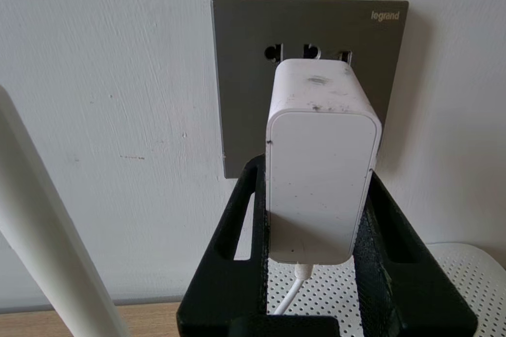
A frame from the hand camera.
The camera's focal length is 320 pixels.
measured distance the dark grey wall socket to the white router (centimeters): 20
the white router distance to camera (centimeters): 21
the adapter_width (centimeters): 3
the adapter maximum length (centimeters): 7
